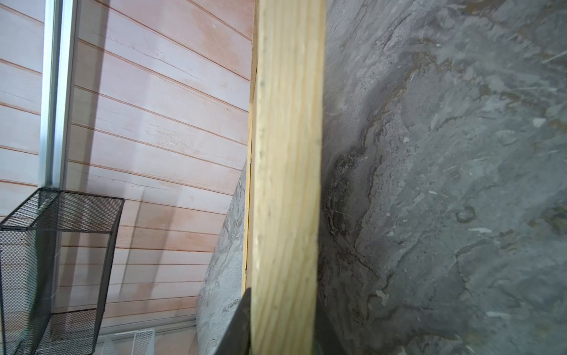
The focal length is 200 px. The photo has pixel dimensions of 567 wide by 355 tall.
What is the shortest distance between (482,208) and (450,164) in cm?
4.1

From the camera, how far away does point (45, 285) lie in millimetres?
400

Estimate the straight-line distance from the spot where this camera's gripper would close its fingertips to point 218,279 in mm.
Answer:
549

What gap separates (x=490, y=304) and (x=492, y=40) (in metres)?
0.199

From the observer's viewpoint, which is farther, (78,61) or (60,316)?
(60,316)

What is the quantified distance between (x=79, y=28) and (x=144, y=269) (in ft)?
1.771

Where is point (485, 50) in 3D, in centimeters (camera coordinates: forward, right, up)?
(17.1, 17.9, 10.7)

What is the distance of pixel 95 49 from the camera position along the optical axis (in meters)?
0.358

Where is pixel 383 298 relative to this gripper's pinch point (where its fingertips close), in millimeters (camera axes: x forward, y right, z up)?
(110, 109, -59)

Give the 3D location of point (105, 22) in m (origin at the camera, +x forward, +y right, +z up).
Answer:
(0.349, -0.303, 0.264)

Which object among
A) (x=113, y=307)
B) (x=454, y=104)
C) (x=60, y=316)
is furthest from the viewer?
(x=113, y=307)

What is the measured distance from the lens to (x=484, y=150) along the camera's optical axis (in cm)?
16.1

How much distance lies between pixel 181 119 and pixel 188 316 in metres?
0.652

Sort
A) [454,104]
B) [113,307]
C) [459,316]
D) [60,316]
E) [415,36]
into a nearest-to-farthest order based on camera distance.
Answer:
[459,316], [454,104], [415,36], [60,316], [113,307]

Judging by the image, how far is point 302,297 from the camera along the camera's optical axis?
6.5 centimetres

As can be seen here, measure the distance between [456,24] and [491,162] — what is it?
0.133 metres

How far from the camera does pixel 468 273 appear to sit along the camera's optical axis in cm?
15.6

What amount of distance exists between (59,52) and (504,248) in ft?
1.903

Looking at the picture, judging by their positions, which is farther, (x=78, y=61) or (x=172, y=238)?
(x=172, y=238)

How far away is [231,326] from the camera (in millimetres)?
70

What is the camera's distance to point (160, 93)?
16.67 inches

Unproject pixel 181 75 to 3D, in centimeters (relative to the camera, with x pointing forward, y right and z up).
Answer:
(42.4, -20.5, 21.4)

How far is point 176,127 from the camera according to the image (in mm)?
461

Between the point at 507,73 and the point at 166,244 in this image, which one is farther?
the point at 166,244

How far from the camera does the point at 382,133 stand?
235mm

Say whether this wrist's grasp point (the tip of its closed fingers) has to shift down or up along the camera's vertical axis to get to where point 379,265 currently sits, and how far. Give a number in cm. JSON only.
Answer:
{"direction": "down", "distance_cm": 3.1}

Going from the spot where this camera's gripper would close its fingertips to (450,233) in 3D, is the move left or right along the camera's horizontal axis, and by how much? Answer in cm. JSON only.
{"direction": "right", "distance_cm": 14.8}
